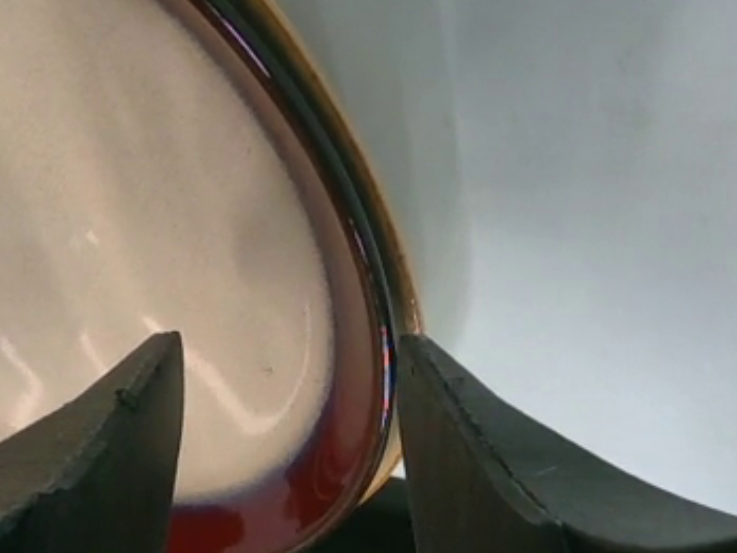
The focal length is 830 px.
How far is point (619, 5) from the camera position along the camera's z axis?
14.0 centimetres

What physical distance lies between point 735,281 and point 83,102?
133mm

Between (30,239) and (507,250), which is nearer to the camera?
(507,250)

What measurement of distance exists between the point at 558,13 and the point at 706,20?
2.3cm

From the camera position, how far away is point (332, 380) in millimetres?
182

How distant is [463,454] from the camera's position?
0.09 m

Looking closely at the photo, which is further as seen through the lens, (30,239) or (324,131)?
(30,239)

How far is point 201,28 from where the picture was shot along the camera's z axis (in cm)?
13.4

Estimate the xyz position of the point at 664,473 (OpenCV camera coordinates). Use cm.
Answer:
(6.6, 4.4, 19.3)

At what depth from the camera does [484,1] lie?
5.79 inches

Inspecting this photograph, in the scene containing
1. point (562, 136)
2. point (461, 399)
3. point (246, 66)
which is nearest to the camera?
point (461, 399)

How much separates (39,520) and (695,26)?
0.12 metres

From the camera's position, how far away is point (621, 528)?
6.6 centimetres

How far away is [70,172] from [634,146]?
117 mm

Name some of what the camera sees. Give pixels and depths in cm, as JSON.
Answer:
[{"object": "dark red-brown dish", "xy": [13, 161], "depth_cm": 18.3}]

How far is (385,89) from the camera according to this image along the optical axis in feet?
0.53

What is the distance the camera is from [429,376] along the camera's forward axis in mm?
119

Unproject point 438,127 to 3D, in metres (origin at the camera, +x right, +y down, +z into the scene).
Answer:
(0.013, -0.030, 0.164)
